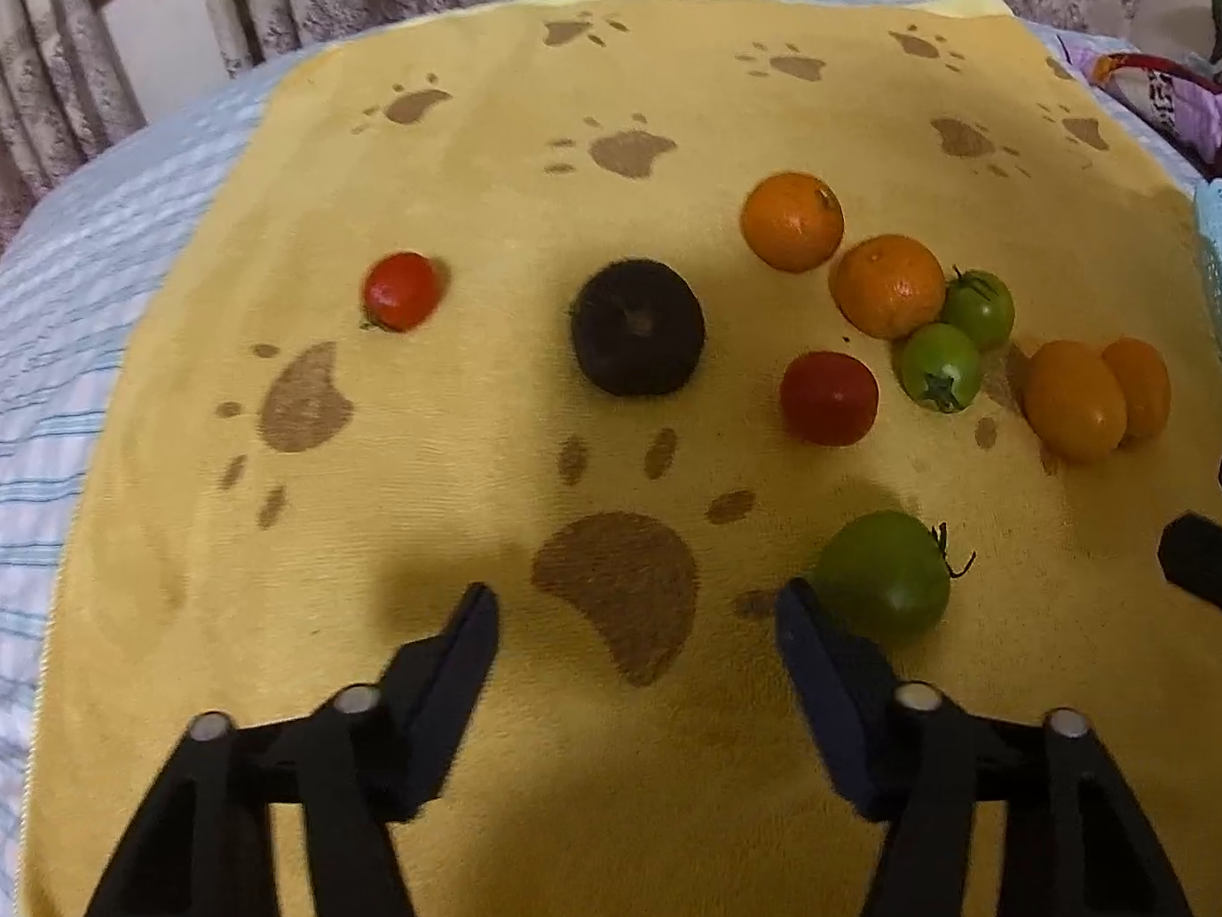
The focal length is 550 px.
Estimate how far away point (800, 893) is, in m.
0.092
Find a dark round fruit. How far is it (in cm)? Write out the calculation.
Pixel: (635, 321)
Edge pixels: (571, 328), (705, 328)
Size in the image = 705 - 571 = 134 px
Physical size ≈ 3.7 cm
Distance = focal length × physical size / size in the image = 550 × 3.7 / 134 = 15.2 cm
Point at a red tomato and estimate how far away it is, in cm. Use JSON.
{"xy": [399, 289], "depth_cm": 15.9}
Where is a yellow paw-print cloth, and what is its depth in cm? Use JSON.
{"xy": [641, 839], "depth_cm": 10.1}
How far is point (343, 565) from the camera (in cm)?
13.2
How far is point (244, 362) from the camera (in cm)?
16.3
